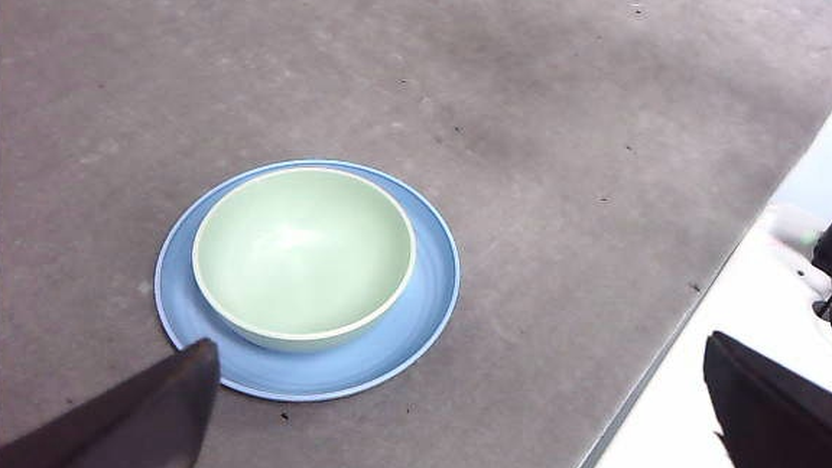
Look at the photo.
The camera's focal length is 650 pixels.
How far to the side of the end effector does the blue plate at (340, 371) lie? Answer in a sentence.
With respect to the gripper tips, the lateral displacement of the blue plate is 8.1 cm left.
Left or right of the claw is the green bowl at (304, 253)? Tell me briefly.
Measured against the claw, the green bowl lies left.
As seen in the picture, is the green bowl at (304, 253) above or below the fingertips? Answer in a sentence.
The green bowl at (304, 253) appears above the fingertips in the picture.
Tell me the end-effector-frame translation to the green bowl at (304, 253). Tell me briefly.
Shift 11.9 cm left, 13.7 cm down and 33.0 cm forward.
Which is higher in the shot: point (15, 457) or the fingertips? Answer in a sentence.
The fingertips are higher in the shot.
